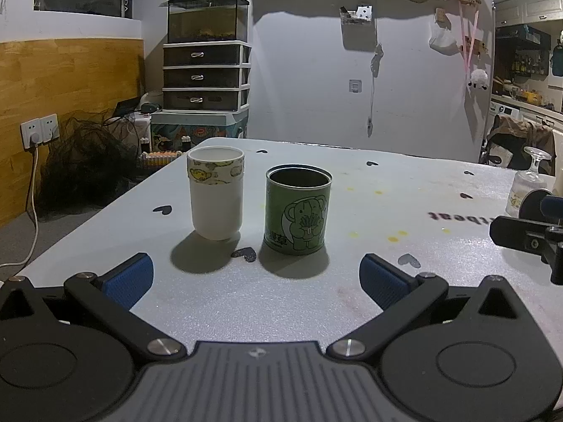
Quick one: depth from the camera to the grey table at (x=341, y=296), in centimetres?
That's 27.7 centimetres.

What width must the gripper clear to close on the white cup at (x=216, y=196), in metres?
Roughly 0.059 metres.

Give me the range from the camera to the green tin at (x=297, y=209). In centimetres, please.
Around 32.3 centimetres.

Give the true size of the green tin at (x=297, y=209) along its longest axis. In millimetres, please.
About 106 millimetres.

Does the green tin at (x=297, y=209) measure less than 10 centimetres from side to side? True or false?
true

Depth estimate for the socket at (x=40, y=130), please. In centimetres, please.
It's 84.4 centimetres away.

